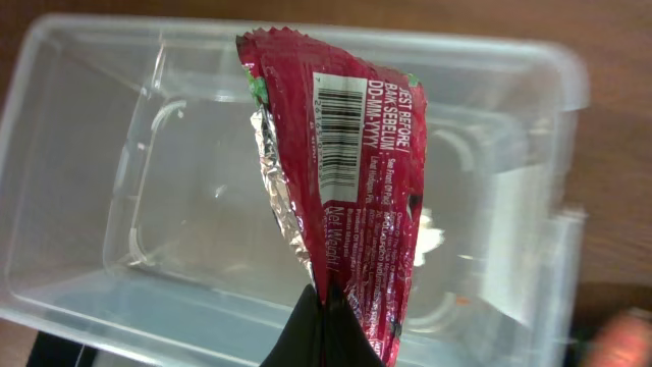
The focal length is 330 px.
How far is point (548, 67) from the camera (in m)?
0.15
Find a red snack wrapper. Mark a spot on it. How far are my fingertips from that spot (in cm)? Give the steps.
Where the fingertips would meet: at (323, 301), depth ≈ 9.5 cm
Red snack wrapper: at (338, 121), depth ≈ 8.9 cm
Forward = object depth - fingertip depth = 8.9 - 9.5 = -0.6 cm
Right of the fingertips ≈ 0.4 cm
Down from the fingertips ≈ -5.1 cm
Distance = √(forward² + right² + down²) = √((-0.6)² + 0.4² + (-5.1)²) = 5.2 cm
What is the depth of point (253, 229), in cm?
28.2
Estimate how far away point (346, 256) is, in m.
0.09
